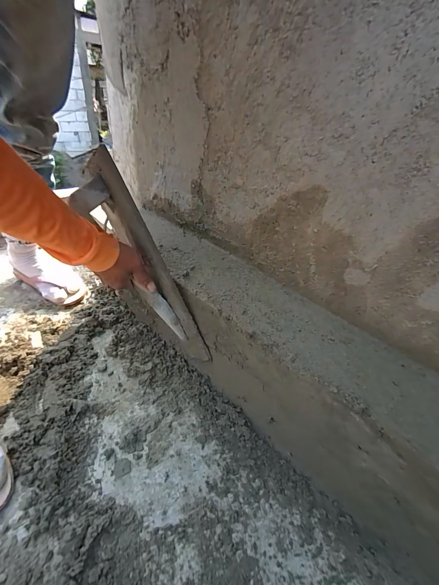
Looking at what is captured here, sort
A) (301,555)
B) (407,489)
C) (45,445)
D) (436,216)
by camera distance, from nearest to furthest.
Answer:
(436,216), (407,489), (301,555), (45,445)

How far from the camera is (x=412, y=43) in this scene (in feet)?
0.862

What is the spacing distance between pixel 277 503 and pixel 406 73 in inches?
22.16

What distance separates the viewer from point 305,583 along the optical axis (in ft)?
1.230

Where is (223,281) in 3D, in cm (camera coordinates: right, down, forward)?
(0.7, -1.9, 50.4)

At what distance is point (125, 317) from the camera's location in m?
0.727

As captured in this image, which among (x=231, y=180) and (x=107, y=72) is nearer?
(x=231, y=180)

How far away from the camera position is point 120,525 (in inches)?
15.88

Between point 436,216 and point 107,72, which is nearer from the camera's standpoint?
point 436,216

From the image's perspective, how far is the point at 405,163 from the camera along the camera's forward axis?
0.297m

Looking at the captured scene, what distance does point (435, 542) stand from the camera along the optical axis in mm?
341

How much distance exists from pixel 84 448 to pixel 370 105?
0.623 metres

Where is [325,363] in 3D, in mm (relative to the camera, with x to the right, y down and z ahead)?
(141, 95, 384)

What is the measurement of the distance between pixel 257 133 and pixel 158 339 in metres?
0.468

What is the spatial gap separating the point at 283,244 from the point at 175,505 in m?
0.426

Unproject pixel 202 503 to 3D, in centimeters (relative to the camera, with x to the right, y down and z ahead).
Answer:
(-2.5, 31.7, 43.4)

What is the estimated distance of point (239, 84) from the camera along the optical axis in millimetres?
403

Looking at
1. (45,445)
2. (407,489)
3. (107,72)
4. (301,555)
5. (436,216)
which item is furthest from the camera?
(107,72)

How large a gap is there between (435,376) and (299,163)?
31.6cm

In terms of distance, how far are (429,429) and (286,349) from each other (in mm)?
178

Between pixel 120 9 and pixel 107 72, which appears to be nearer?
pixel 120 9

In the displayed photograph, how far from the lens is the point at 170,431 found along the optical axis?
1.690 feet

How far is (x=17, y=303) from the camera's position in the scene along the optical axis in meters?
0.762
